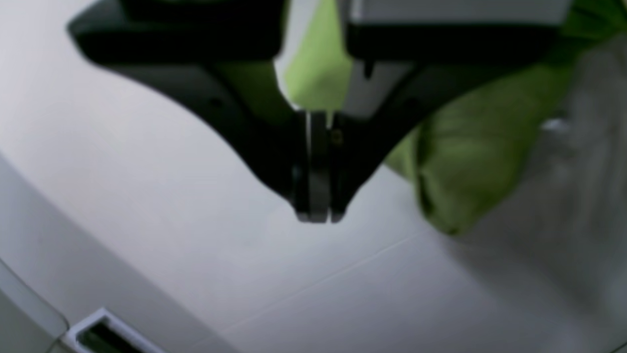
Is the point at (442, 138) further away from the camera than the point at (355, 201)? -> No
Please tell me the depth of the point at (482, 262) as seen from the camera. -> Seen from the camera, the point at (482, 262) lies at a depth of 312 millimeters.
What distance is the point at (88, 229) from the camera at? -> In camera coordinates, the point at (88, 229) has a depth of 299 millimeters.
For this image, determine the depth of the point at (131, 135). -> The point at (131, 135) has a depth from the camera of 252 millimeters.
